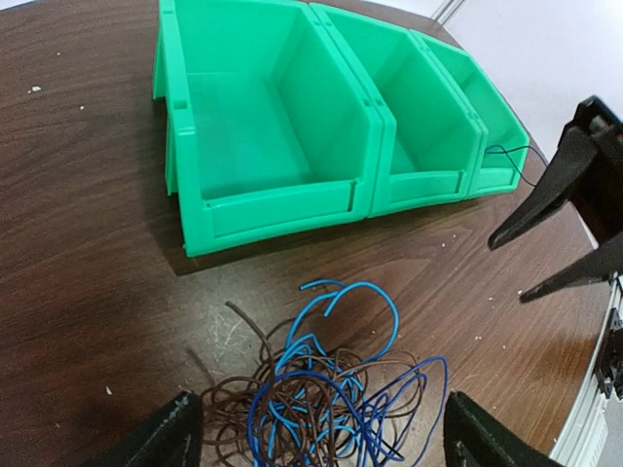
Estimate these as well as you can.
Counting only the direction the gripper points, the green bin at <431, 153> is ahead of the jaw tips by 24cm.
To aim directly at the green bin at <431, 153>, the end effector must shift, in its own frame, up.
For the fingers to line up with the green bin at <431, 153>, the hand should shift 10cm right.
